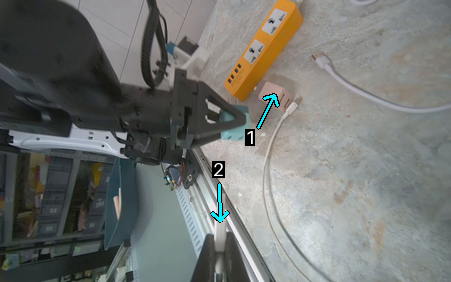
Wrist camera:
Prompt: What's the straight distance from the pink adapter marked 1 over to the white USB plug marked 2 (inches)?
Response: Roughly 7.7 inches

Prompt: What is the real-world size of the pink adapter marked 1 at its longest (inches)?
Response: Roughly 2.0 inches

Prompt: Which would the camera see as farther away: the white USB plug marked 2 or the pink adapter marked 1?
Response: The pink adapter

